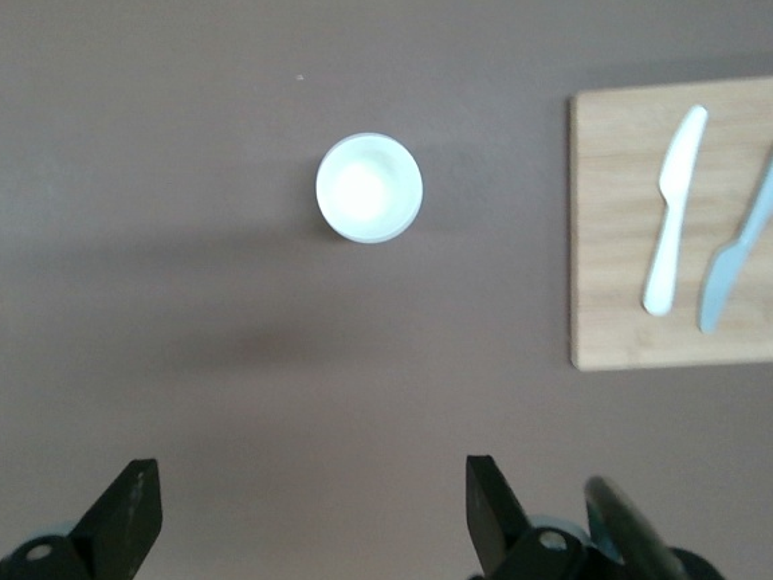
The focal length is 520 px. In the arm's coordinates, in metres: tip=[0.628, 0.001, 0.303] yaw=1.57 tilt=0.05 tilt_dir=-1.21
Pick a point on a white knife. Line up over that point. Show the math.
White knife: pixel (675, 176)
Going straight down, the gripper lands at: (349, 296)
Error right in the image ~ 0.275 m
Error up in the image ~ 0.101 m
Image right, in the arm's axes = (cos(yaw), sin(yaw)) = (cos(1.57), sin(1.57)) = (0.001, 1.000)
Image up, in the arm's axes = (-sin(yaw), cos(yaw)) = (-1.000, 0.001)
Move = error right * image right + error up * image up = 0.275 * (0.001, 1.000) + 0.101 * (-1.000, 0.001) = (-0.101, 0.275) m
New position = tip + move = (0.628, 0.001) + (-0.101, 0.275) = (0.527, 0.276) m
Length of the move = sqrt((-0.101)**2 + 0.275**2) = 0.293 m
Lined up before moving (within 0.02 m)? 0.293 >= 0.02, so no
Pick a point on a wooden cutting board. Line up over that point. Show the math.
Wooden cutting board: pixel (622, 129)
Going straight down, the gripper lands at: (349, 296)
Error right in the image ~ 0.229 m
Error up in the image ~ 0.140 m
Image right, in the arm's axes = (cos(yaw), sin(yaw)) = (cos(1.57), sin(1.57)) = (0.001, 1.000)
Image up, in the arm's axes = (-sin(yaw), cos(yaw)) = (-1.000, 0.001)
Move = error right * image right + error up * image up = 0.229 * (0.001, 1.000) + 0.140 * (-1.000, 0.001) = (-0.140, 0.229) m
New position = tip + move = (0.628, 0.001) + (-0.140, 0.229) = (0.488, 0.230) m
Length of the move = sqrt((-0.140)**2 + 0.229**2) = 0.268 m
Lined up before moving (within 0.02 m)? 0.268 >= 0.02, so no
